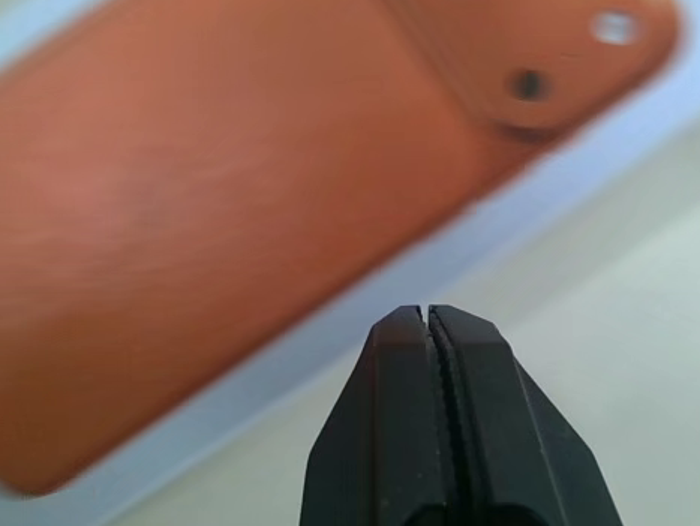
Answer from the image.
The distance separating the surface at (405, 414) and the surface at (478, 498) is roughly 12 millimeters.
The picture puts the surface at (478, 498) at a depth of 58 millimeters.
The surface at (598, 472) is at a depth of 63 millimeters.
